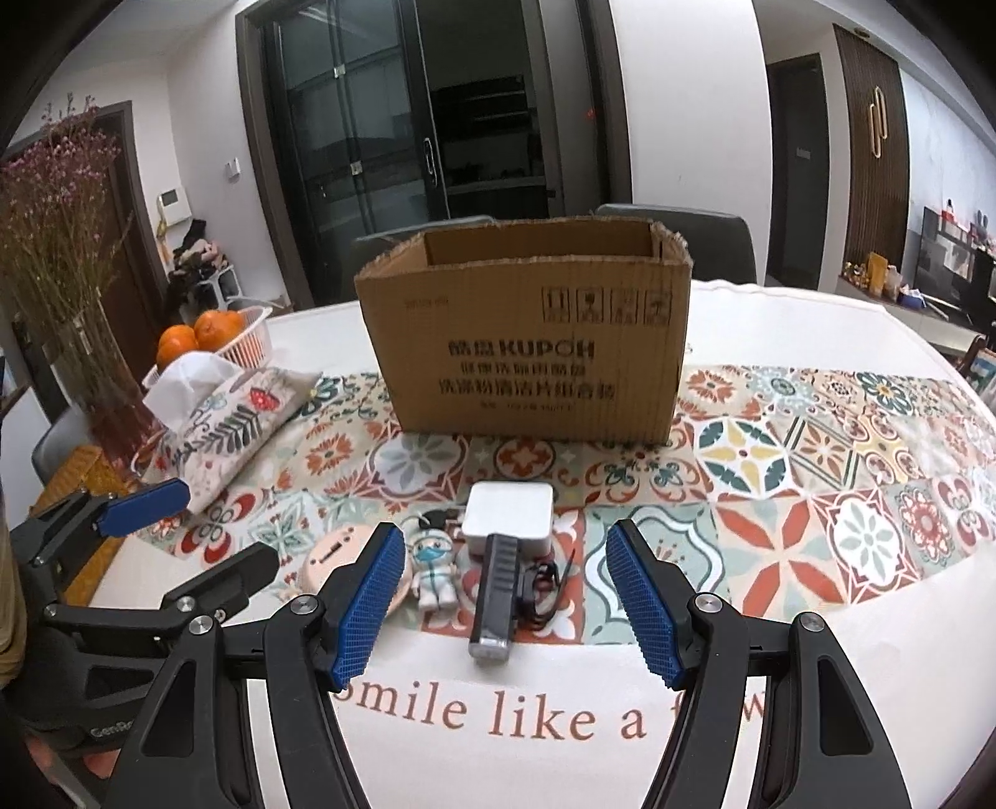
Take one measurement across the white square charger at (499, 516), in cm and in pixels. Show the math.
Real size ≈ 5.5 cm
Edge pixels: (462, 514), (552, 519)
Apparent size = √((552 - 462)² + (519 - 514)²) = 90 px
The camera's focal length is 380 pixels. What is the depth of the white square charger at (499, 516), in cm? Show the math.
Depth = focal length × real size / apparent size = 380 × 5.5 / 90 = 23.2 cm
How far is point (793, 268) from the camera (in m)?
2.34
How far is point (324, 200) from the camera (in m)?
1.36
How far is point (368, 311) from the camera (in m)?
0.26
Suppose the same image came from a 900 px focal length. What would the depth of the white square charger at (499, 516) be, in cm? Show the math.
Depth = focal length × real size / apparent size = 900 × 5.5 / 90 = 55.0 cm
